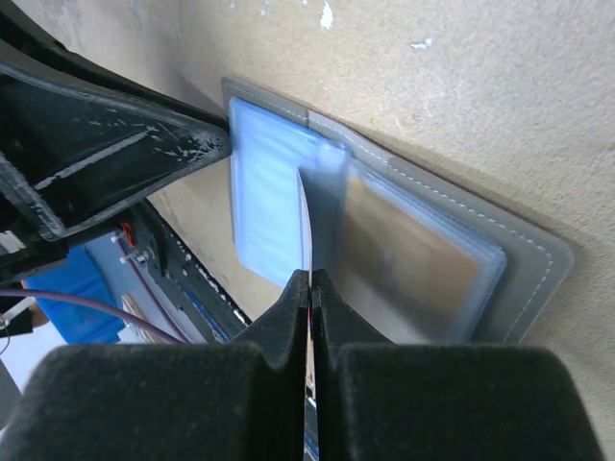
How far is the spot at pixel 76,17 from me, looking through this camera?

28.5 cm.

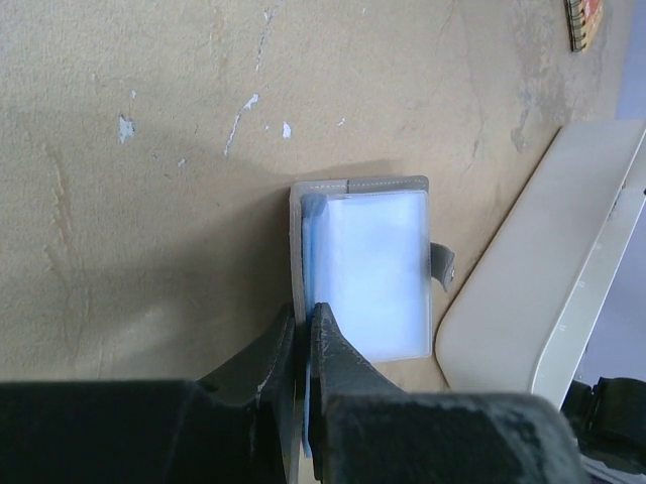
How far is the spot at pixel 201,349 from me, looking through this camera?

17.2 cm.

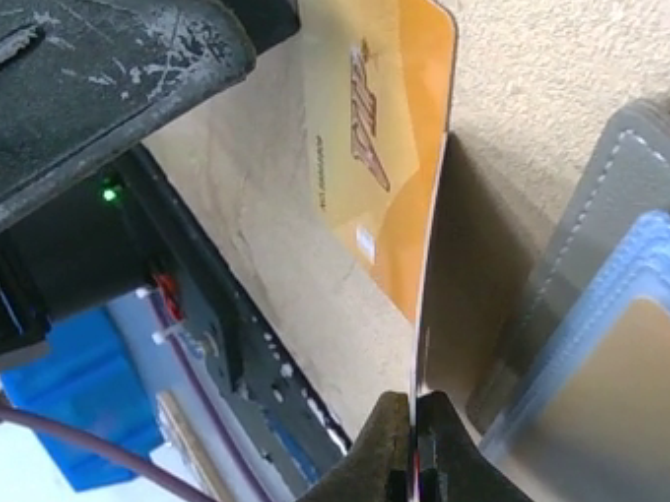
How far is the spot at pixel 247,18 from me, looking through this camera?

18.1 cm.

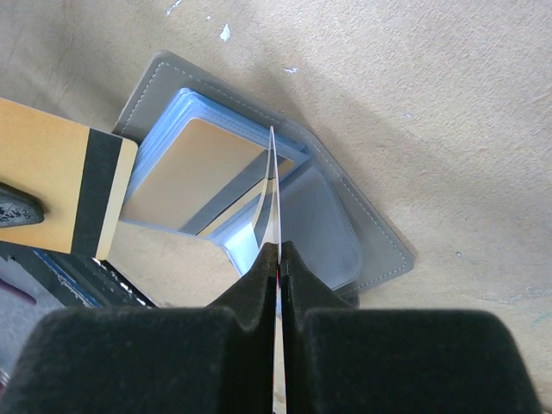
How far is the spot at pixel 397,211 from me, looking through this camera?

16.4 cm.

